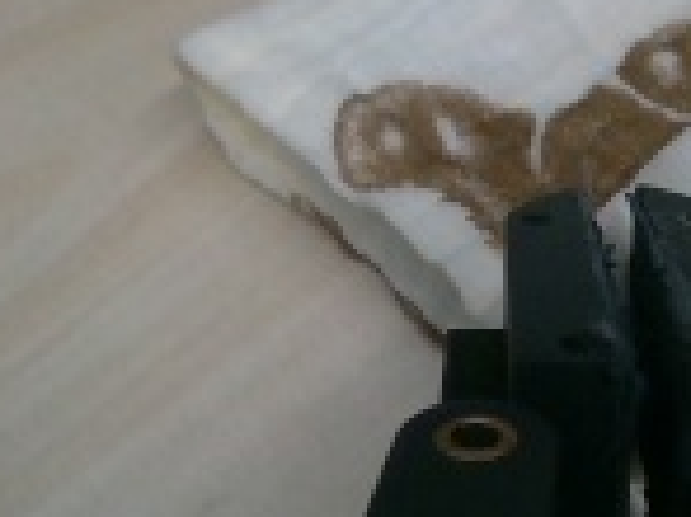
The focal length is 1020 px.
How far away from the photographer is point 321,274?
166mm

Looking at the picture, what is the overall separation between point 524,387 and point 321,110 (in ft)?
0.335

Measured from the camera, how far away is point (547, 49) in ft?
0.573

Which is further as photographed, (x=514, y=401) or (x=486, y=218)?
(x=486, y=218)

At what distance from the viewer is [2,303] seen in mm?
176

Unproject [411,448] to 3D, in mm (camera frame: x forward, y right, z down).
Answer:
(72, 5, 13)

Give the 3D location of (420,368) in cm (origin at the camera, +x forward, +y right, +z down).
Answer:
(15.4, 1.2, 1.6)

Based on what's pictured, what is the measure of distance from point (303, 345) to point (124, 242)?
0.121ft

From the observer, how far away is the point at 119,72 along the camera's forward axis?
19.4cm

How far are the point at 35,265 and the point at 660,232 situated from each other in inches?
4.57

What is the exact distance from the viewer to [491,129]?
0.168 m

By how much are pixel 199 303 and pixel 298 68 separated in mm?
43

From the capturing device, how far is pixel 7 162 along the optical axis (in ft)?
0.620

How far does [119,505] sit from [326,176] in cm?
5.7

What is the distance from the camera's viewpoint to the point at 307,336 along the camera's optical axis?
0.162 m

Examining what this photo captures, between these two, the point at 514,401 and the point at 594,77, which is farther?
the point at 594,77

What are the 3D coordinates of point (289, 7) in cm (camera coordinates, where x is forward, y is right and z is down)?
(18.4, -0.9, -4.5)

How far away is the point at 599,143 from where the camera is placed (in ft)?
0.534

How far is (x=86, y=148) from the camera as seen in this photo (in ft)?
0.614

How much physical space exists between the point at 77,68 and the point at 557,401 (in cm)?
14.3
